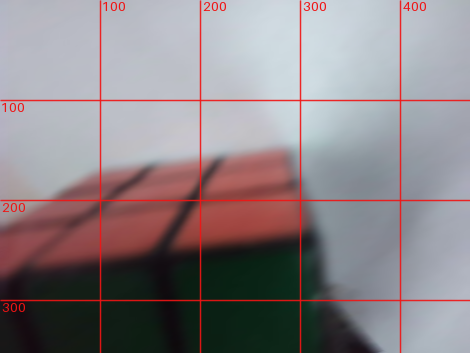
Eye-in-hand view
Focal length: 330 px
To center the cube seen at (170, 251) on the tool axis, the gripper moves 0.1 cm to the left and 4.6 cm up.
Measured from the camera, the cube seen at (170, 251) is 5.0 cm away.
